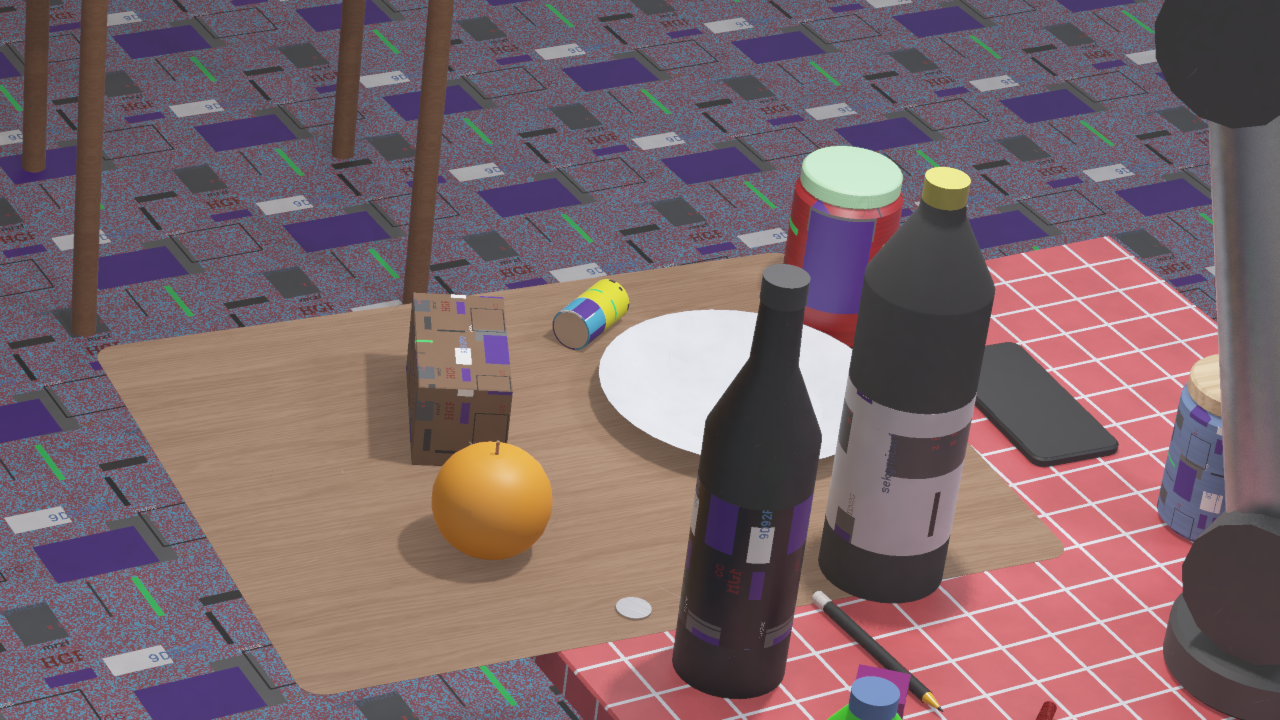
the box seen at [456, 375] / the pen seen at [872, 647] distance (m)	0.36
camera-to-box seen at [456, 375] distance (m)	2.56
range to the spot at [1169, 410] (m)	2.76
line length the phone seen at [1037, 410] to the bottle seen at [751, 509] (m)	0.48
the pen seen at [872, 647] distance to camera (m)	2.44
